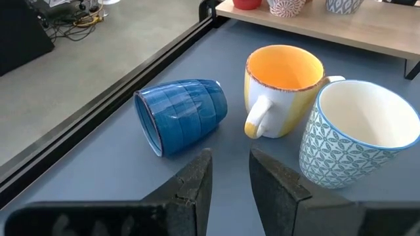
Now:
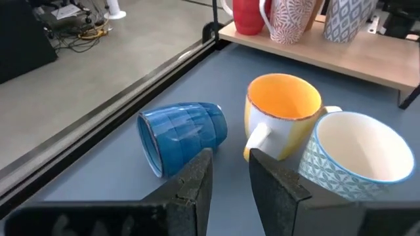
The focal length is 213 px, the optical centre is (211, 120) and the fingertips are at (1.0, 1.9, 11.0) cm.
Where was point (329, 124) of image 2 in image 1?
[332, 93]
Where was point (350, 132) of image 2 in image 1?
[354, 100]
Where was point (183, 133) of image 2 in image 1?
[181, 110]
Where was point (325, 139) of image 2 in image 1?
[328, 108]
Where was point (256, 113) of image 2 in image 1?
[256, 86]
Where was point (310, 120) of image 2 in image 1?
[312, 90]
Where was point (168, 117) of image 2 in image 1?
[166, 94]
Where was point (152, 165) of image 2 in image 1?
[152, 144]
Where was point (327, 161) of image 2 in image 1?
[330, 130]
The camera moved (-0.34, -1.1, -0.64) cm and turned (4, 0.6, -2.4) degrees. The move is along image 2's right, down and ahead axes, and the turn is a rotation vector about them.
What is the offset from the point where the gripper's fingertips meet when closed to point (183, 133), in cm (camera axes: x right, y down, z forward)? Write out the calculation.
In image 1: (181, 110)
Lens distortion: small
Without the rotation = (181, 110) rotated by (-4, -0.6, 2.4) degrees = (179, 124)
Parallax in y = 124 - 133 = -9 px, too small to triangulate
Estimated depth ~ 24.1 cm
Right of the camera = (x - centre x) * depth / focal length = (183 - 211) * 24.1 / 213 = -3.2 cm
Down from the camera = (y - centre y) * depth / focal length = (133 - 120) * 24.1 / 213 = 1.5 cm
From the fingertips = (right, down, depth) - fingertips = (-3.2, 1.5, 24.1) - (1.0, 1.9, 11.0) = (-4.2, -0.4, 13.1) cm
Between the fingers? no
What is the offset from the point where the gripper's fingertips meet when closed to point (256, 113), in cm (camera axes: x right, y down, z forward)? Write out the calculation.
In image 1: (256, 86)
Lens distortion: small
Without the rotation = (256, 86) rotated by (-4, -0.6, 2.4) degrees = (254, 103)
Parallax in y = 103 - 113 = -10 px
Pixels from centre = 103 - 120 = -17 px
Depth = (focal length * move down - pixels from centre * move ahead) / parallax = (213 * (-1.1) - (-17) * (-0.64)) / (-10) = (-234.3 - 10.88) / (-10) = -245.18 / (-10) = 24.5 cm
Right of the camera = (x - centre x) * depth / focal length = (256 - 211) * 24.5 / 213 = 5.2 cm
Down from the camera = (y - centre y) * depth / focal length = (113 - 120) * 24.5 / 213 = -0.8 cm
From the fingertips = (right, down, depth) - fingertips = (5.2, -0.8, 24.5) - (1.0, 1.9, 11.0) = (4.2, -2.7, 13.5) cm
Between the fingers? no
